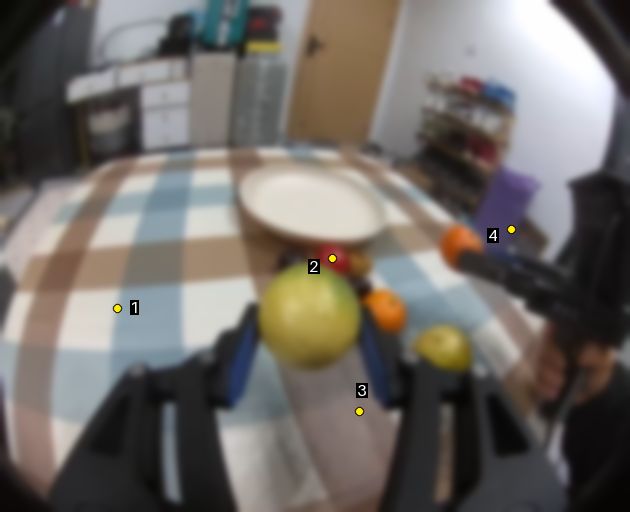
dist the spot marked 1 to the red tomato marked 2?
~249 mm

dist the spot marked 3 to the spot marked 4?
~1802 mm

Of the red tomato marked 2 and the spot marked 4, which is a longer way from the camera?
the spot marked 4

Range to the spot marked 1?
~191 mm

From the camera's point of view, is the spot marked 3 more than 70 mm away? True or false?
true

